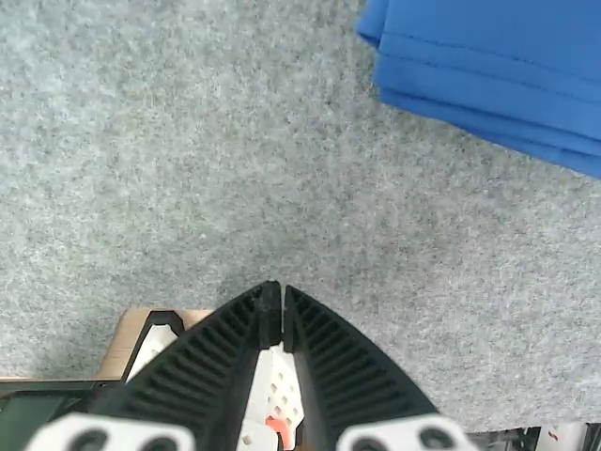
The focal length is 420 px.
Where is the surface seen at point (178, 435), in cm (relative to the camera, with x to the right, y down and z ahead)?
(-2.2, 3.5, 7.2)

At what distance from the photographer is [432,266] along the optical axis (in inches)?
8.53

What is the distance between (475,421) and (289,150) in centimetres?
20.2

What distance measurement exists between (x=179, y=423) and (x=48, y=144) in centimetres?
16.9

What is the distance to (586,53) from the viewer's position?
0.134m

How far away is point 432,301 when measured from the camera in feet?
0.738

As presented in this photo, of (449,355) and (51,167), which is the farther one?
(449,355)

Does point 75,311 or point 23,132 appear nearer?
point 23,132

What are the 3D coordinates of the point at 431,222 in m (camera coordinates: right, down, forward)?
(0.059, -0.002, 0.207)

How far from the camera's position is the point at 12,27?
6.84 inches

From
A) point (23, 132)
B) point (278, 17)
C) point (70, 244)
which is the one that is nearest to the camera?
point (278, 17)

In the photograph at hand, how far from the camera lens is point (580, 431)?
109.7 cm

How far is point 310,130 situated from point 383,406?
0.432ft

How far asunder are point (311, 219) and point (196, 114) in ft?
0.233

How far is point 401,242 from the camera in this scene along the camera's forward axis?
21.2cm

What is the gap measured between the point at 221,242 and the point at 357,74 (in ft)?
0.334

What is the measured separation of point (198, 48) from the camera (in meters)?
0.176

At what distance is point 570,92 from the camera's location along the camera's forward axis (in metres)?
0.139

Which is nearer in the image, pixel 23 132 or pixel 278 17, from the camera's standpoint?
pixel 278 17

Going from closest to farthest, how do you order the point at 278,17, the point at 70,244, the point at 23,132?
the point at 278,17 → the point at 23,132 → the point at 70,244

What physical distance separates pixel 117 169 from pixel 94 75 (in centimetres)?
4.2

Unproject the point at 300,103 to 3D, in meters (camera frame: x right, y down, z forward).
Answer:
(-0.004, -0.053, 0.184)

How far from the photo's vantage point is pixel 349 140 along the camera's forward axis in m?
0.191
